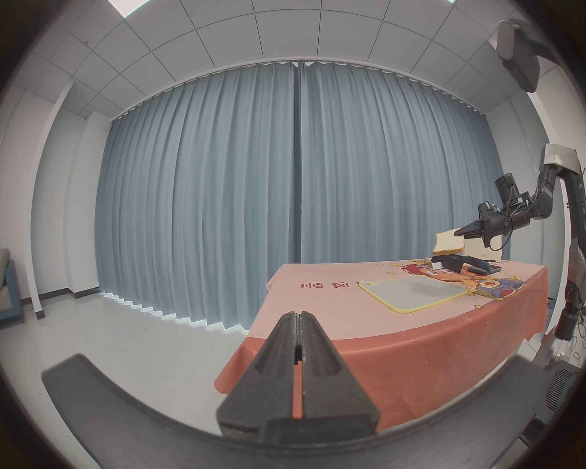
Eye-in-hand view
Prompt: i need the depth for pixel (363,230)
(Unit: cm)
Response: 122 centimeters.

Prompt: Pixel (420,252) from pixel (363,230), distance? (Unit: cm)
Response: 64 centimeters.

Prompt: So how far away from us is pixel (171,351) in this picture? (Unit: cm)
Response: 87 centimeters.

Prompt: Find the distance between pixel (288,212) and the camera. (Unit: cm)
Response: 120 centimeters.

